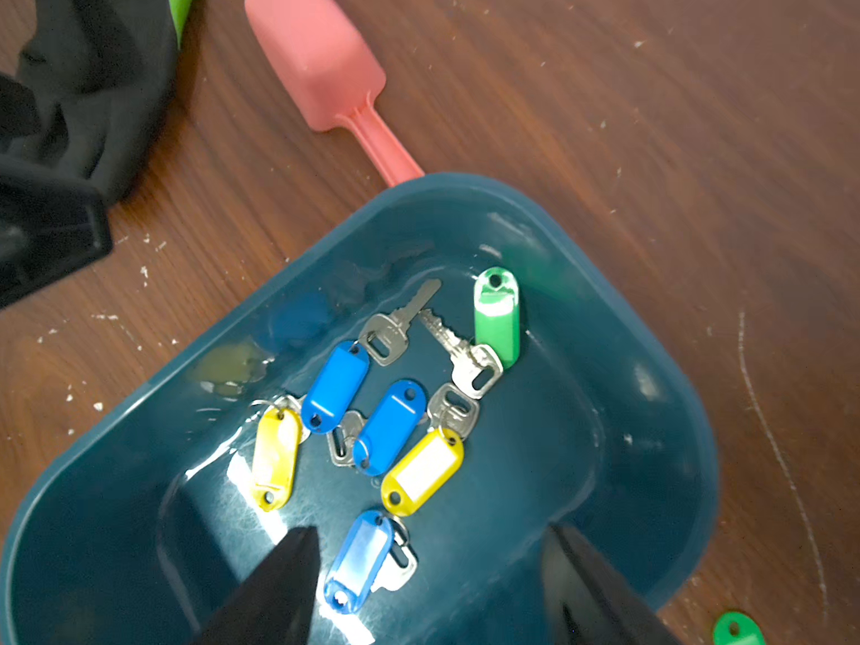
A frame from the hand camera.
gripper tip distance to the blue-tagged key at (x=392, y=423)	10 centimeters
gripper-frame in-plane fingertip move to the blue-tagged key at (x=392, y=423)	1 centimeter left, then 4 centimeters down
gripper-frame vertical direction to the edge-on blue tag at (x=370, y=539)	down
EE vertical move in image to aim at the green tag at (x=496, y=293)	up
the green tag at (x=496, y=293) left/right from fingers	4 centimeters right
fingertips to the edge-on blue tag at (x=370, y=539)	11 centimeters
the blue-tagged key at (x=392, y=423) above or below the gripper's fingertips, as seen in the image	above
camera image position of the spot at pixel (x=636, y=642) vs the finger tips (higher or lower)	lower
